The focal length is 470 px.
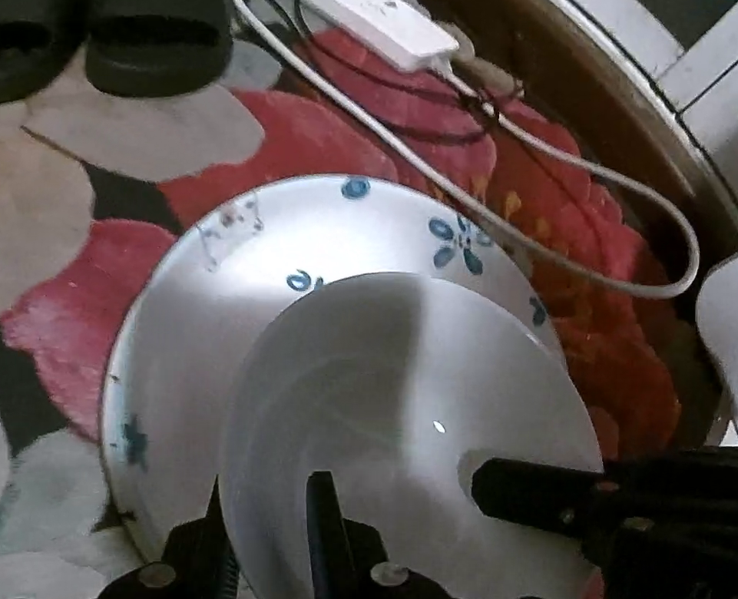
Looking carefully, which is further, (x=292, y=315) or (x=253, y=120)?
(x=253, y=120)

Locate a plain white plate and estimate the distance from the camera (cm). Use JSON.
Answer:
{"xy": [406, 408], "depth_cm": 15.6}

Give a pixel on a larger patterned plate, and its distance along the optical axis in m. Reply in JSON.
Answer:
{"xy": [252, 269], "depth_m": 0.186}

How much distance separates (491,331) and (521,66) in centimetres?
45.3

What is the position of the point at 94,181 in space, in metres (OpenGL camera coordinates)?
(-0.141, 0.068, -0.215)

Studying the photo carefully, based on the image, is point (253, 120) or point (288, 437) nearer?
point (288, 437)

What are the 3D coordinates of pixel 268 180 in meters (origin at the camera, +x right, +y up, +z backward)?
(-0.055, 0.069, -0.260)

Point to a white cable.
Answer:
(436, 178)

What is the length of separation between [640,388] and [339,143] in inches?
11.26

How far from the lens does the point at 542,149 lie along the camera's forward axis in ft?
1.23

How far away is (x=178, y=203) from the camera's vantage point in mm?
229

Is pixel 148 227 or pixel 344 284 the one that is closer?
pixel 344 284

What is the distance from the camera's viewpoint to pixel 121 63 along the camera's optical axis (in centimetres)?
22.7

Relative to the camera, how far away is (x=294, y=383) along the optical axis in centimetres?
13.1

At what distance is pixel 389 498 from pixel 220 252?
0.358 ft

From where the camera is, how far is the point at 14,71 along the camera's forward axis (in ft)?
0.66

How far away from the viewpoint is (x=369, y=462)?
14.9cm

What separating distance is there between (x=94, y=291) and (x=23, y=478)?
3.59 inches

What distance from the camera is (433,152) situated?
334 millimetres

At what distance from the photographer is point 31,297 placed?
0.577 feet

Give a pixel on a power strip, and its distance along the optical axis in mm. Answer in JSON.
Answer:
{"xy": [367, 8], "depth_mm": 362}
